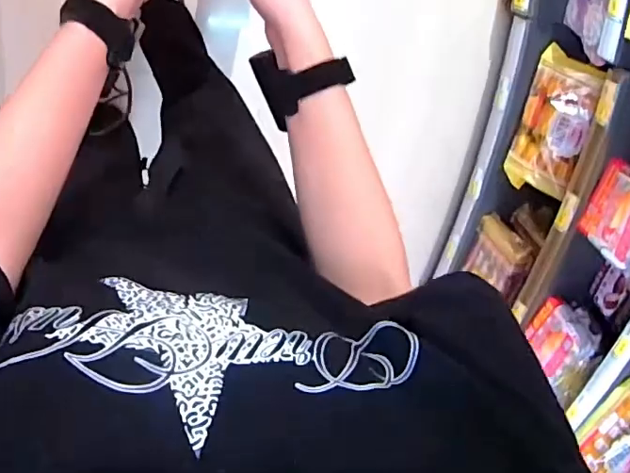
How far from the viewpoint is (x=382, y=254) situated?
41.4cm

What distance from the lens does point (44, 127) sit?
32.1 centimetres

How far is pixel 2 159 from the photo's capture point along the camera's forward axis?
1.001 feet

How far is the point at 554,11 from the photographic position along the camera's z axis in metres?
1.22

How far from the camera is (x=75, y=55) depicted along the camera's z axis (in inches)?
13.09

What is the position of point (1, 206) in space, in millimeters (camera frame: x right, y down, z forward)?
(-182, -14, 303)

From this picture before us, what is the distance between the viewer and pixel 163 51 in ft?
3.60

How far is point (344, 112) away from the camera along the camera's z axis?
42.8 centimetres

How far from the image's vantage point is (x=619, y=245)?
43.31 inches

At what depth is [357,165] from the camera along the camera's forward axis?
423 millimetres
